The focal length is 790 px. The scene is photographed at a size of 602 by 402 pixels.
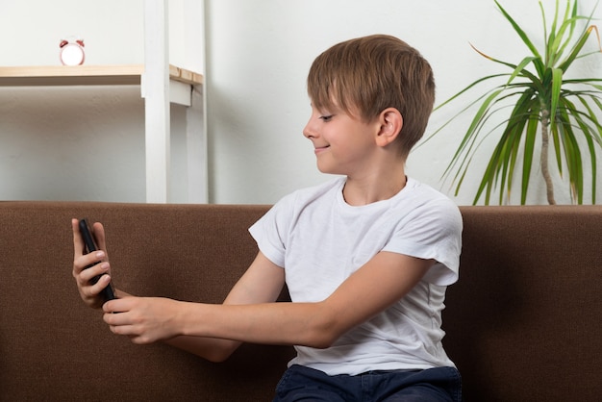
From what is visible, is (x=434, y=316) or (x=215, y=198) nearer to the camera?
(x=434, y=316)

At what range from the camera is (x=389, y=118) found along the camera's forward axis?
120 centimetres

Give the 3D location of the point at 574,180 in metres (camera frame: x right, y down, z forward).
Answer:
(0.72, -0.05, 2.08)

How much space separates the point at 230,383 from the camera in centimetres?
134

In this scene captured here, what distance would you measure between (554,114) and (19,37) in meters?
1.54

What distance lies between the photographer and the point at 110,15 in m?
2.33

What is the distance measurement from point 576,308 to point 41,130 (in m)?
1.73

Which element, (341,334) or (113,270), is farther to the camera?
(113,270)

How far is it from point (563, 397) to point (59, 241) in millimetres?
878

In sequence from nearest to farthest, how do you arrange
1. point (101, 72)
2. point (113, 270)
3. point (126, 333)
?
point (126, 333)
point (113, 270)
point (101, 72)

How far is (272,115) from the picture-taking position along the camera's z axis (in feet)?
7.58

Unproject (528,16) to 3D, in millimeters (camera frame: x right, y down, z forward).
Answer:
(632, -512, 2205)

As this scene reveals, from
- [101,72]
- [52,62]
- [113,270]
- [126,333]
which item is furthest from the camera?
[52,62]

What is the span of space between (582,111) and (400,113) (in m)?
1.23

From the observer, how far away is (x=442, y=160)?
2.27 m

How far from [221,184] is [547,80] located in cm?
96

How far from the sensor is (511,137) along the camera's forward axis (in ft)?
6.74

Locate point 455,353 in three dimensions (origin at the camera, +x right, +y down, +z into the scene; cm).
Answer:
(25, 25, 129)

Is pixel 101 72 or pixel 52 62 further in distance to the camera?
pixel 52 62

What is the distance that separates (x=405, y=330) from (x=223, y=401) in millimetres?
373

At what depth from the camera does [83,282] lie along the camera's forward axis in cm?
110

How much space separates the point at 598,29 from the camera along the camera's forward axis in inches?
85.0

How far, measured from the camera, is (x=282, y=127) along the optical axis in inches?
90.9
